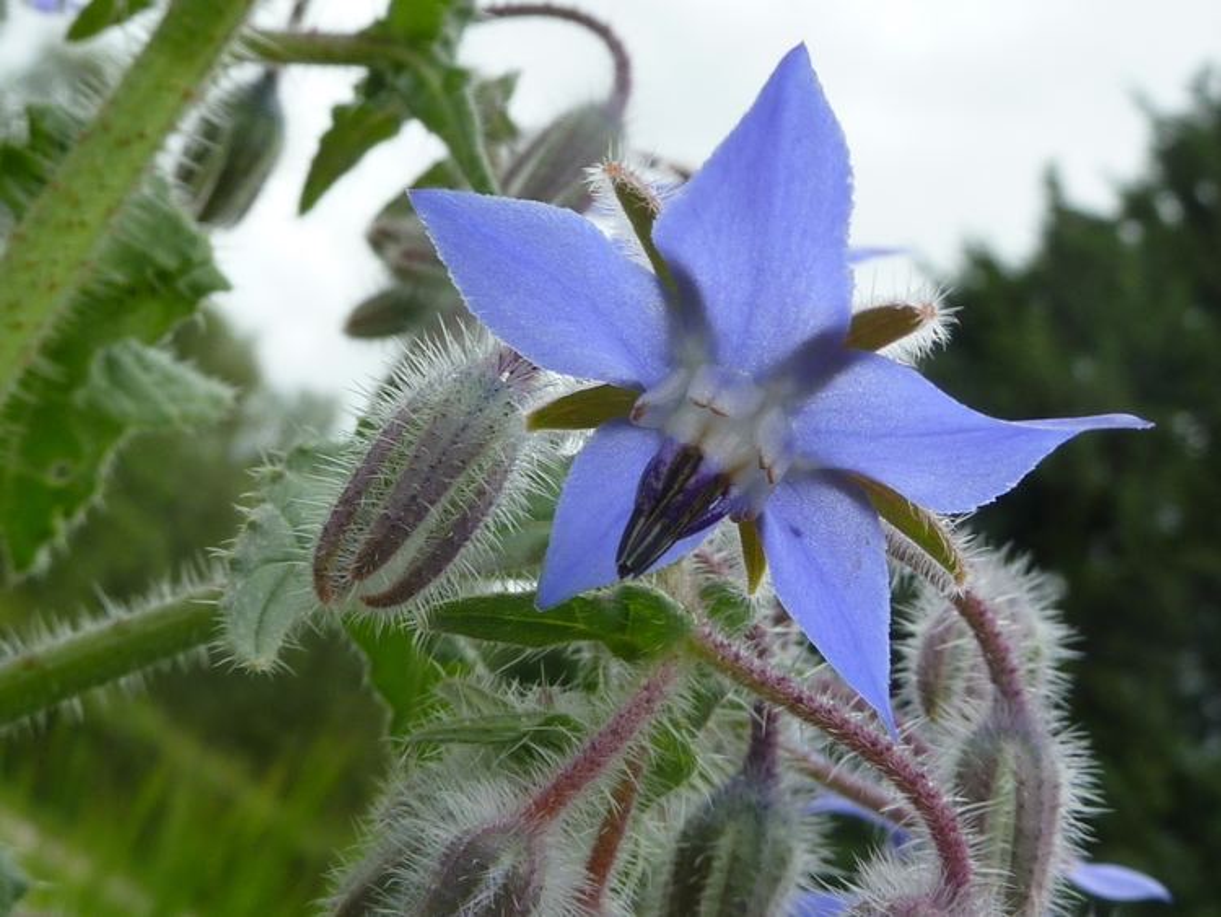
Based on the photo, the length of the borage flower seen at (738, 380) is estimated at 1 inch.
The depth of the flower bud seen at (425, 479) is 4 inches.
